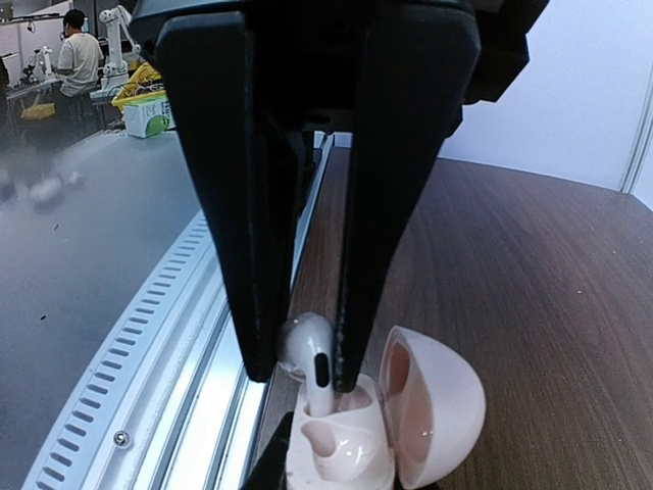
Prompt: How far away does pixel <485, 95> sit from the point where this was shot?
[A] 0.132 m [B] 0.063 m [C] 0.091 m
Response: [C]

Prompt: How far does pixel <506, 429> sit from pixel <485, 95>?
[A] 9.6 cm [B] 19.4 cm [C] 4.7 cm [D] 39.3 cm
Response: [B]

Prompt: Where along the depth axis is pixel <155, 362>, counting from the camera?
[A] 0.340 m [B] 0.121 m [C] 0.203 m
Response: [C]

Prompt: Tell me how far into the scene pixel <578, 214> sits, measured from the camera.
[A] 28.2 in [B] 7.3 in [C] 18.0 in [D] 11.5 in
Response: [C]

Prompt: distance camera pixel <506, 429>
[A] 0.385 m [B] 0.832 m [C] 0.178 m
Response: [C]

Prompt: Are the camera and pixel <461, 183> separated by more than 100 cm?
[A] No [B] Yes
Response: [A]

